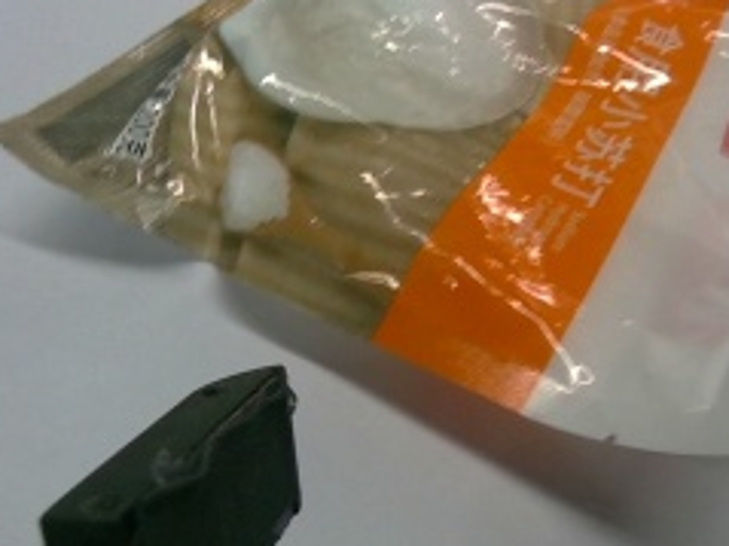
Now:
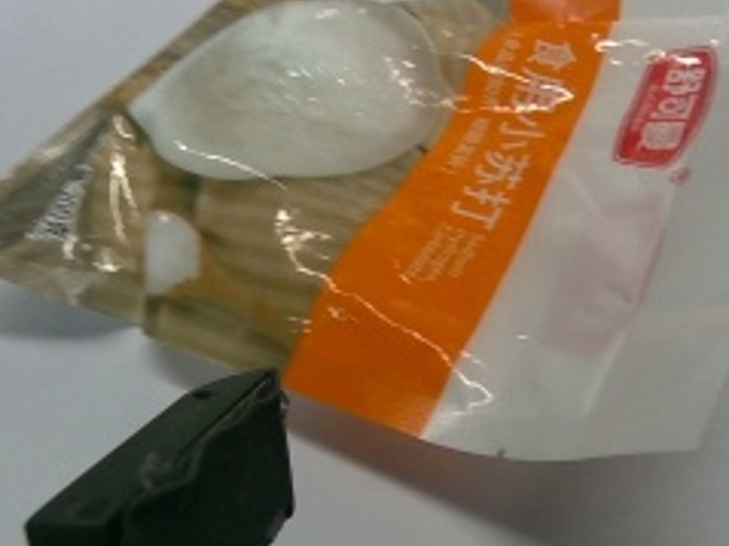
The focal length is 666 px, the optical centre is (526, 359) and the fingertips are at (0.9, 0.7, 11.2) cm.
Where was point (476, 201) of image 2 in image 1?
[578, 177]
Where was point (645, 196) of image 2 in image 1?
out of view
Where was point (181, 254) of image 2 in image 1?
[268, 191]
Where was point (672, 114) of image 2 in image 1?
out of view
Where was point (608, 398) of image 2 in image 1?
[728, 395]
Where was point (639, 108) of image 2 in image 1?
out of view
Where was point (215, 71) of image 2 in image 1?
[310, 3]
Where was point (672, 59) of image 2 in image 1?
out of view
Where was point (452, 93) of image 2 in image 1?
[554, 61]
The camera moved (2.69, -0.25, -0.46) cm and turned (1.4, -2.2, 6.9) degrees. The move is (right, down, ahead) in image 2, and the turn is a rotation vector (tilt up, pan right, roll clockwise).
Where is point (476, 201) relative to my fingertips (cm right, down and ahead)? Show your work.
In image 1: (578, 177)
Lens distortion: small
Without the rotation = (578, 177) rotated by (-1.4, 2.2, -6.9) degrees = (582, 187)
Disparity in x = 582 − 476 = 106 px
Pixels from centre = 582 − 526 = 56 px
Depth = (focal length × move right − pixels from centre × move ahead) ÷ disparity = (666 × 2.69 − 56 × (-0.46)) ÷ 106 = (1791.54 − (-25.76)) ÷ 106 = 1817.3 ÷ 106 = 17.1 cm
Right of the camera = (x − centre x) × depth ÷ focal length = (476 − 526) × 17.1 ÷ 666 = -1.3 cm
Down from the camera = (y − centre y) × depth ÷ focal length = (201 − 359) × 17.1 ÷ 666 = -4.1 cm
From the fingertips = (right, down, depth) − fingertips = (-1.3, -4.1, 17.1) − (0.9, 0.7, 11.2) = (-2.2, -4.8, 5.9) cm
Between the fingers? no
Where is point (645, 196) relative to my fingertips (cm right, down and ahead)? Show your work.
In image 1: out of view, so can't triangulate
Depth ≈ 15.8 cm
Right of the camera = (x − centre x) × depth ÷ focal length = (645 − 526) × 15.8 ÷ 666 = 2.8 cm
Down from the camera = (y − centre y) × depth ÷ focal length = (196 − 359) × 15.8 ÷ 666 = -3.9 cm
From the fingertips = (right, down, depth) − fingertips = (2.8, -3.9, 15.8) − (0.9, 0.7, 11.2) = (1.9, -4.6, 4.6) cm
Between the fingers? no
